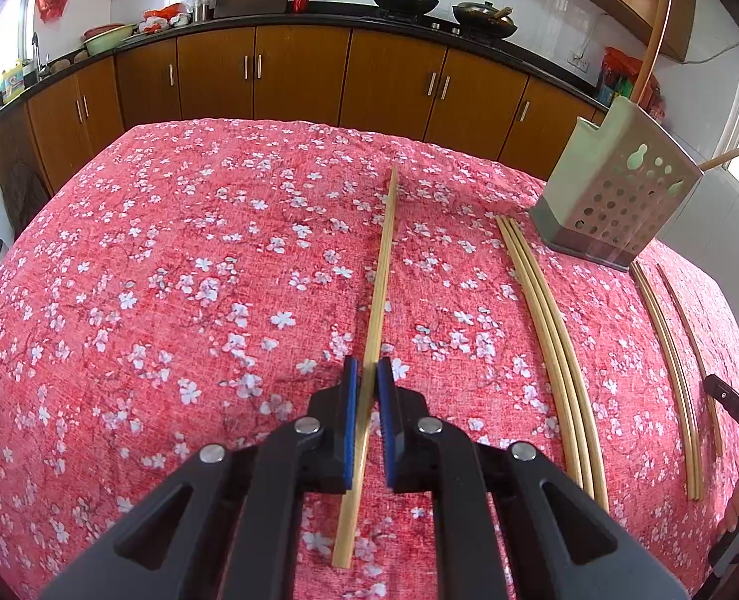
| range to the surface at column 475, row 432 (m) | 0.123 |
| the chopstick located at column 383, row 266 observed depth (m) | 0.168 |
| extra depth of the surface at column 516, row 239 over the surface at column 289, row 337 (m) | 0.076 |
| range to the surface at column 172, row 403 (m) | 0.105 |
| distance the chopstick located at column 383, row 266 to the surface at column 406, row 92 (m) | 1.215 |
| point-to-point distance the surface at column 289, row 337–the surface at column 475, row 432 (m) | 0.096 |
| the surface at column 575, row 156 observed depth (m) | 0.182 |
